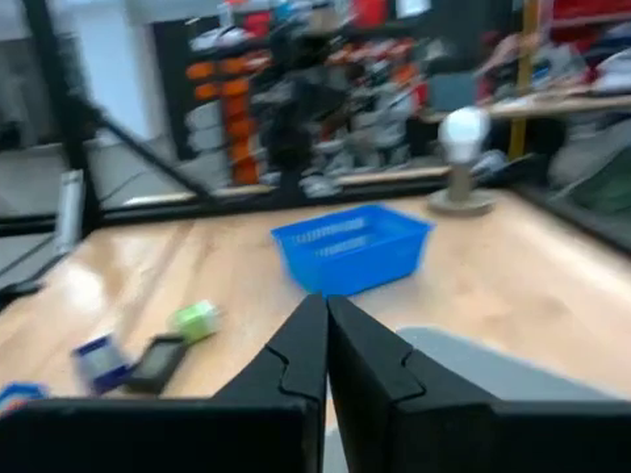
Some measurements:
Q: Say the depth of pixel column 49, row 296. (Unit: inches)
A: 20 inches.
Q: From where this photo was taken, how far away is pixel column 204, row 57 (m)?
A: 2.45 meters.
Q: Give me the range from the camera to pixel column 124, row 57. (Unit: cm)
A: 410 centimeters.
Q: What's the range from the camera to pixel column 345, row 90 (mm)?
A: 511 millimeters.
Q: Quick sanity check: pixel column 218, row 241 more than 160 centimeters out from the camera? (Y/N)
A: N.
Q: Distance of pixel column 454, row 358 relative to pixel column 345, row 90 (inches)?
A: 14 inches.
